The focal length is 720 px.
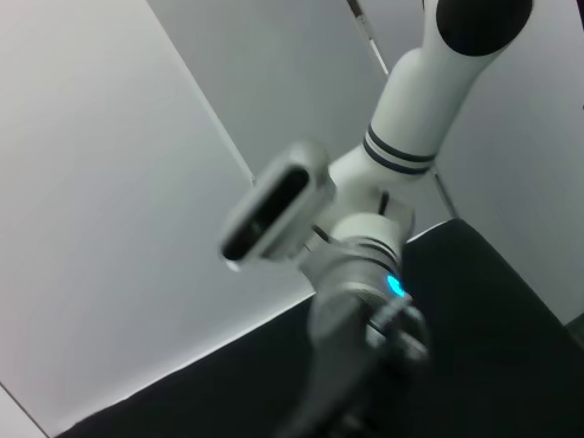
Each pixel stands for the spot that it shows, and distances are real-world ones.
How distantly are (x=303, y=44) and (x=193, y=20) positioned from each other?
0.664ft

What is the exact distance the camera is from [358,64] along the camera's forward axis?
135.0cm

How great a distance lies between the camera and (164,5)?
1.22 metres

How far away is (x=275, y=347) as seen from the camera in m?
0.83

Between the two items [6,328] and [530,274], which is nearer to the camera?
[6,328]

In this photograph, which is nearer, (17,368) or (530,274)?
(17,368)

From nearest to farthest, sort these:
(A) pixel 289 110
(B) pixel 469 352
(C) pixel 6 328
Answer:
(B) pixel 469 352, (C) pixel 6 328, (A) pixel 289 110

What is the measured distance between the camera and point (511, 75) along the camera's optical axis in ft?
4.67

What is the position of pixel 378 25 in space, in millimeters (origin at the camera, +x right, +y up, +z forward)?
(158, 355, 1330)

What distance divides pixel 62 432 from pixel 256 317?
27.9 cm

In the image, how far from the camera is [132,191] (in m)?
0.80

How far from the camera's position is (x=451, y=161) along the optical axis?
4.839 ft

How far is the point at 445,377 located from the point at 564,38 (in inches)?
38.72

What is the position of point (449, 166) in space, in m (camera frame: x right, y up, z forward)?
(0.322, 0.108, 1.479)

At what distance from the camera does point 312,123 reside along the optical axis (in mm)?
1376

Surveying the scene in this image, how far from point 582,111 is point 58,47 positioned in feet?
3.68

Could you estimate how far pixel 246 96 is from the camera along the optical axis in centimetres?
132.4

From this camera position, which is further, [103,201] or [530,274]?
[530,274]

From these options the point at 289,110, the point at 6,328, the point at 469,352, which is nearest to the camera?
the point at 469,352

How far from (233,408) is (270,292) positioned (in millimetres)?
158

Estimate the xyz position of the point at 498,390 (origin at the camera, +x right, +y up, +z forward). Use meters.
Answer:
(0.174, -0.145, 0.612)

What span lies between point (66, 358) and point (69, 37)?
372mm

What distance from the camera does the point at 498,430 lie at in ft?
1.89
